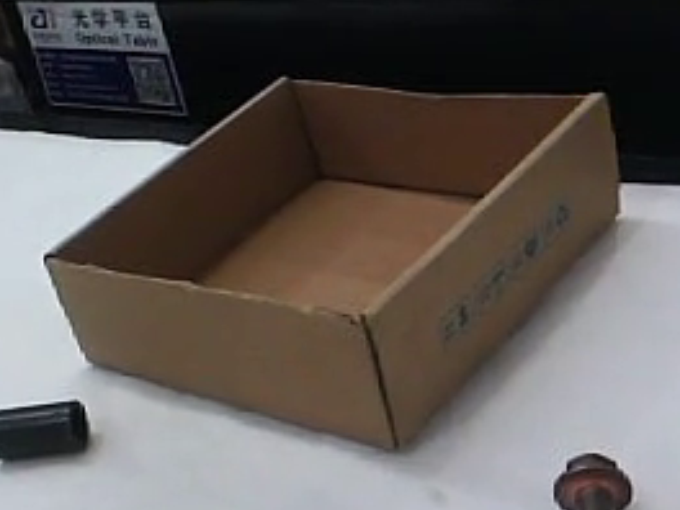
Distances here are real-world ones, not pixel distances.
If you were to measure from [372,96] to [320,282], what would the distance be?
8.1 cm

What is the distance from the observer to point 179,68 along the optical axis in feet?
2.201

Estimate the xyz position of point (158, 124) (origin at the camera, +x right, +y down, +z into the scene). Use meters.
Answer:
(-0.096, -0.069, 0.665)

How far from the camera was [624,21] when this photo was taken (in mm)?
521

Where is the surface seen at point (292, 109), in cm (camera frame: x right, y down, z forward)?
(-2.0, -6.1, 53.2)

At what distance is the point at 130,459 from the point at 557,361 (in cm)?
14.3

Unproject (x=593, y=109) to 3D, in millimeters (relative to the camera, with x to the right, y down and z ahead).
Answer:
(85, -49, 442)

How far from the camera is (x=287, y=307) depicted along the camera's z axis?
38.1 cm

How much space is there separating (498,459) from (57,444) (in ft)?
0.491

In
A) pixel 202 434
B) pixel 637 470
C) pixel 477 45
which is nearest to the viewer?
pixel 637 470

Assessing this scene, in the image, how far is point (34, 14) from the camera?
711 millimetres

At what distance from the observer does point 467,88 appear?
57.8cm

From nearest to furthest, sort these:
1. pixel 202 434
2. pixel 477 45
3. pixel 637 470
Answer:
pixel 637 470, pixel 202 434, pixel 477 45

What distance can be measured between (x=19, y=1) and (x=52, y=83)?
0.051 meters

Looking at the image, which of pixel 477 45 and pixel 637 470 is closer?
pixel 637 470

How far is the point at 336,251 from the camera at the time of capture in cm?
49.4

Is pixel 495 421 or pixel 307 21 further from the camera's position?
pixel 307 21

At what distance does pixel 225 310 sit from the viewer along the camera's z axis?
40.1 cm

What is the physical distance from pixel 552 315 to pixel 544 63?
15.4 centimetres

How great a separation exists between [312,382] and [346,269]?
0.095 meters

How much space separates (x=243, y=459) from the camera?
40.1 centimetres

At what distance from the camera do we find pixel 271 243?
1.677ft
